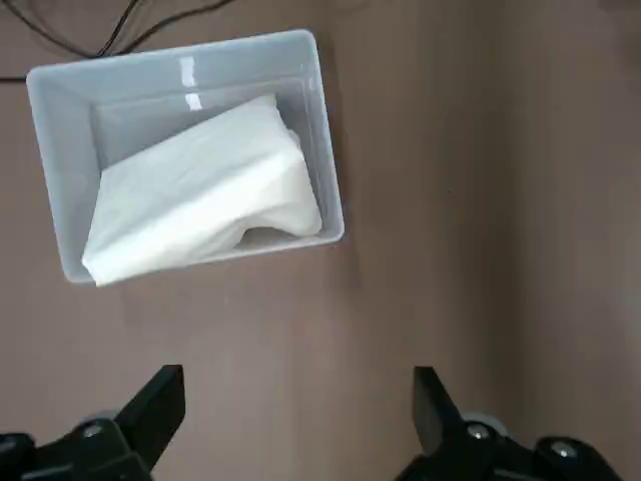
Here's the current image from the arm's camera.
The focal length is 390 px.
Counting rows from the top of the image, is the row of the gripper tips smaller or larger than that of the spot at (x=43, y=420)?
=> The row number is smaller for the gripper tips.
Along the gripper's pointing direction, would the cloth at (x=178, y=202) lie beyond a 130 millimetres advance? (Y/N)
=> Y
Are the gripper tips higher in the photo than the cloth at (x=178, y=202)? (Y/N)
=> N.
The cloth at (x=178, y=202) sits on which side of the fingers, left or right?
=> Left for the cloth at (x=178, y=202).
